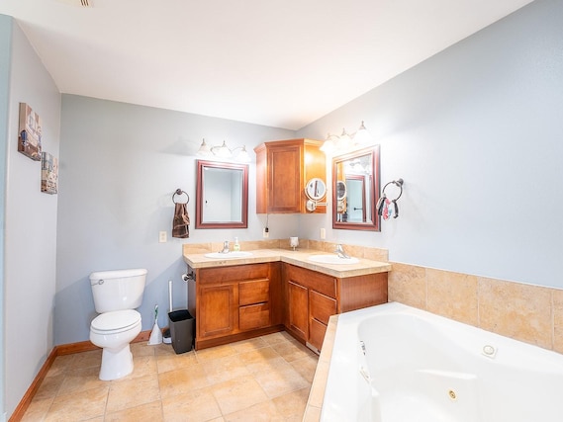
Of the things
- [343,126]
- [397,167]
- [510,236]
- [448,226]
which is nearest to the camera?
[510,236]

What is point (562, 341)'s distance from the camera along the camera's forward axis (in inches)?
54.5

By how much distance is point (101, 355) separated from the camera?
7.62ft

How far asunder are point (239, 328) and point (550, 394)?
6.97ft

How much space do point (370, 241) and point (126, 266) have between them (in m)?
2.43

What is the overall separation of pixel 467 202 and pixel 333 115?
1670 mm

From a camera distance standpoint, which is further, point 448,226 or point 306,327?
point 306,327

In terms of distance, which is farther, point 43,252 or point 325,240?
point 325,240

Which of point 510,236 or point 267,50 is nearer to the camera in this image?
point 510,236

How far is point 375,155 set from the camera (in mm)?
2376

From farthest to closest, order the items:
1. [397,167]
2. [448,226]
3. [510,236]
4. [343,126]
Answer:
1. [343,126]
2. [397,167]
3. [448,226]
4. [510,236]

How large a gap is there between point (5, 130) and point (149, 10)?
3.61 ft

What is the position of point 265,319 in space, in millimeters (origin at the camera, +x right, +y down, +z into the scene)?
(-171, 1136, 2665)

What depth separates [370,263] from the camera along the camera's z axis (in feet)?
7.46

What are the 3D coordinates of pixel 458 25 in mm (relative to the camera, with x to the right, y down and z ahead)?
(1105, -1166, 1661)

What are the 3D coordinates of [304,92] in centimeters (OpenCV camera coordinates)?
(21, -115, 249)

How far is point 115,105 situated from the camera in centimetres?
253

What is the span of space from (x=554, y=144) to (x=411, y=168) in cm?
79

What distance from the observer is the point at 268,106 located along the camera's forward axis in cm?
275

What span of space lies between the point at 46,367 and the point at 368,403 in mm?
2470

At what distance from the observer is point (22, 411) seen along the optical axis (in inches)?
61.4

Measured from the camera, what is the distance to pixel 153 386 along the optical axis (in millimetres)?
1865

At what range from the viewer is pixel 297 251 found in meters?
3.09
